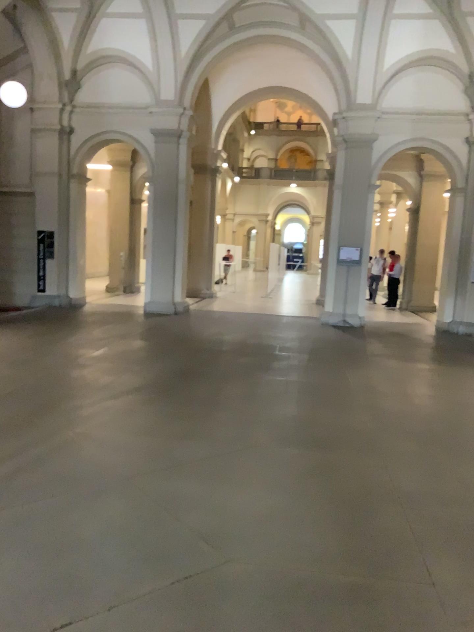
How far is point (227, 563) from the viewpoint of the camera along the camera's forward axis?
106 inches

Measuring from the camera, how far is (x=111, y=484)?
11.5 ft

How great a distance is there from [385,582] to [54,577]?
160 centimetres

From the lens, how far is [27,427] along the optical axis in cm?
442

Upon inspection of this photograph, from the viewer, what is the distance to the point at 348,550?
9.40 ft

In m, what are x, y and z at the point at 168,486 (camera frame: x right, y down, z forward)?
(-0.45, 1.17, 3.51)

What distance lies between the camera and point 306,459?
4.10 meters

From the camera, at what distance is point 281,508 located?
3295mm

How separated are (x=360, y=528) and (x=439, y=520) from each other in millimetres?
530

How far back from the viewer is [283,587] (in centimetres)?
253

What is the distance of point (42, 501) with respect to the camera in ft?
10.6

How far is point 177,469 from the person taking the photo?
3793 millimetres

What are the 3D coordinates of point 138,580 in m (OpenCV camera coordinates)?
(-0.47, 1.29, 2.53)

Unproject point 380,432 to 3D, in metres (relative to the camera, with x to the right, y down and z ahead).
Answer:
(1.30, 1.11, 4.79)
